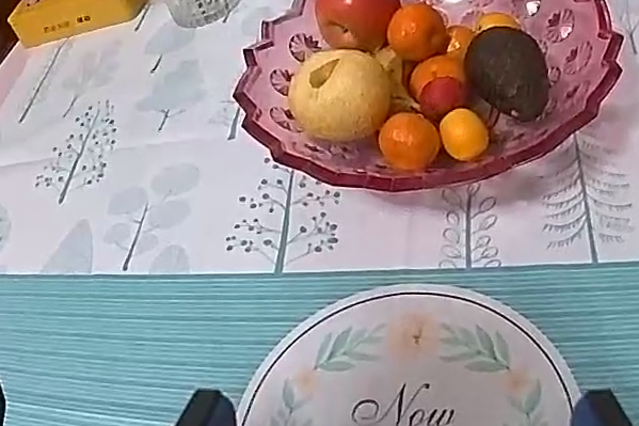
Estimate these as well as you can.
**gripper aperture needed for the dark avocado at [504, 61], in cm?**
6 cm.

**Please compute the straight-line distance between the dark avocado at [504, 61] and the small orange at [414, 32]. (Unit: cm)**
7 cm.

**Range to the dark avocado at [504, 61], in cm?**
44 cm.

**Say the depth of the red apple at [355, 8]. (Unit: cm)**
47 cm.

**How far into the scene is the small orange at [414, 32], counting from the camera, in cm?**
47 cm.

